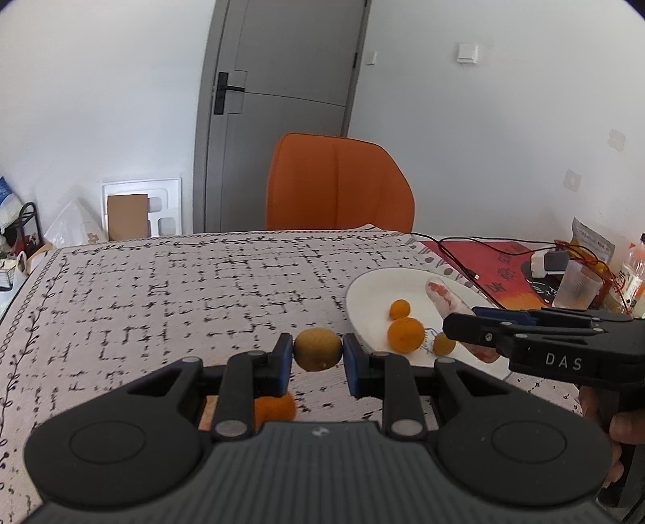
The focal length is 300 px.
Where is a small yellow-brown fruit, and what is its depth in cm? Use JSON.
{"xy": [317, 346], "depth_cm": 13.9}
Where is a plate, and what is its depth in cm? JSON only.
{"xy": [375, 290], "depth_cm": 35.9}
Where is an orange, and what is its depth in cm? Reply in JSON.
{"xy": [399, 308], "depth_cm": 34.0}
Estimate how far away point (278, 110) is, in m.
1.491
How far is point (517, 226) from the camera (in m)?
0.826
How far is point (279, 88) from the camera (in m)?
1.426
